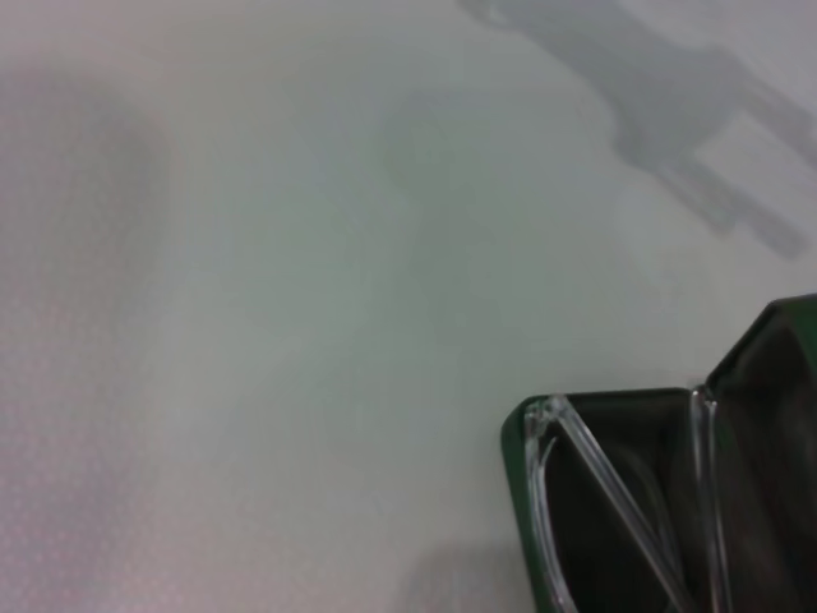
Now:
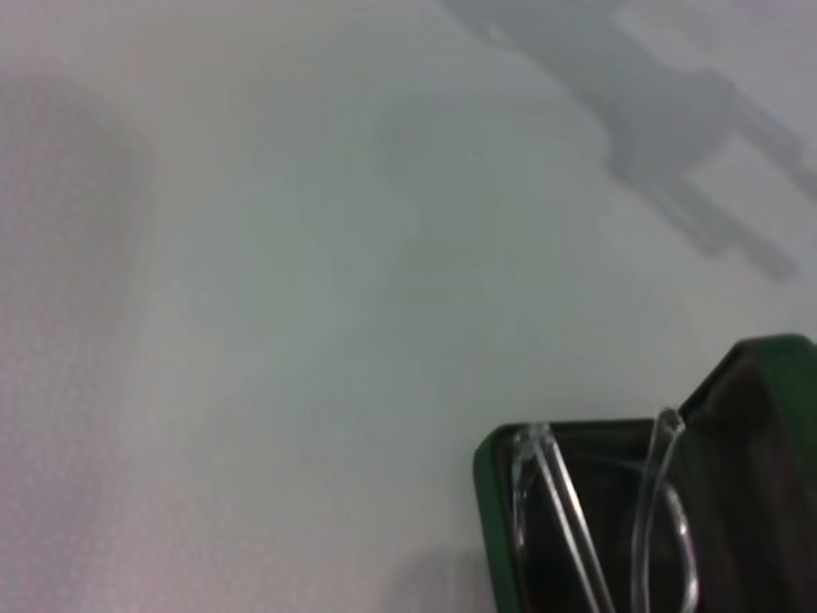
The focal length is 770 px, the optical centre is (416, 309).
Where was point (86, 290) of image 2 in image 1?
[96, 287]
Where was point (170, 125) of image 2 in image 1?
[177, 120]
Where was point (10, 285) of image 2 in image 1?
[20, 284]
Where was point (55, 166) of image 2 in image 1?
[62, 163]
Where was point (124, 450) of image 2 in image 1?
[139, 448]
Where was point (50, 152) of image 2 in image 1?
[56, 149]
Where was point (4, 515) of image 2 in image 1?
[19, 516]
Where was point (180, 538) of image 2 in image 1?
[199, 536]
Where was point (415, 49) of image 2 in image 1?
[422, 38]
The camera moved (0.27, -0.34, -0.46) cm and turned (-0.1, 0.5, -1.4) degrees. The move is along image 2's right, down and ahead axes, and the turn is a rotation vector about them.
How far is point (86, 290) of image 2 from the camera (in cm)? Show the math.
In image 1: (96, 287)
Lens distortion: small
Without the rotation = (96, 287) rotated by (0.1, -0.5, 1.4) degrees = (89, 278)
Shift in y = 278 − 290 = -12 px
Pixels from centre = 278 − 309 = -31 px
Depth = (focal length × move down − pixels from centre × move ahead) ÷ shift = (770 × (-0.34) − (-31) × (-0.46)) ÷ (-12) = (-261.8 − 14.26) ÷ (-12) = -276.06 ÷ (-12) = 23.0 cm
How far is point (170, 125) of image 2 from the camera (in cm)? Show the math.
In image 1: (177, 120)
Lens distortion: small
Without the rotation = (177, 120) rotated by (0.1, -0.5, 1.4) degrees = (174, 112)
Shift in y = 112 − 125 = -13 px
Pixels from centre = 112 − 309 = -197 px
Depth = (focal length × move down − pixels from centre × move ahead) ÷ shift = (770 × (-0.34) − (-197) × (-0.46)) ÷ (-13) = (-261.8 − 90.62) ÷ (-13) = -352.42 ÷ (-13) = 27.1 cm
